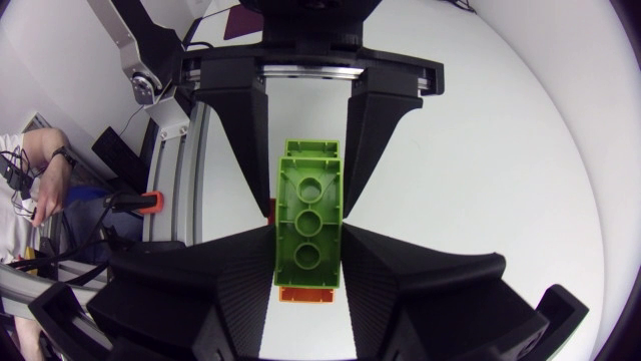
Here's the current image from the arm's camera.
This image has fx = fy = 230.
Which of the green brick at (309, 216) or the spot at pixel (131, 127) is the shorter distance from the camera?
The nearer one is the green brick at (309, 216).

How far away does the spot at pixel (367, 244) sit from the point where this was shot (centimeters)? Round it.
It's 7 cm away.

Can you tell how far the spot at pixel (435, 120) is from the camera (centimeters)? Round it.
32 cm, roughly.

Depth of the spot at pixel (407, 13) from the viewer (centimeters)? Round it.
50 cm, roughly.

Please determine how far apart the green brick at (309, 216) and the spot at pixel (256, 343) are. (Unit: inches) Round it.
My estimate is 3 in.

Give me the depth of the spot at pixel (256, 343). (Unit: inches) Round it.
Somewhere near 3 in.

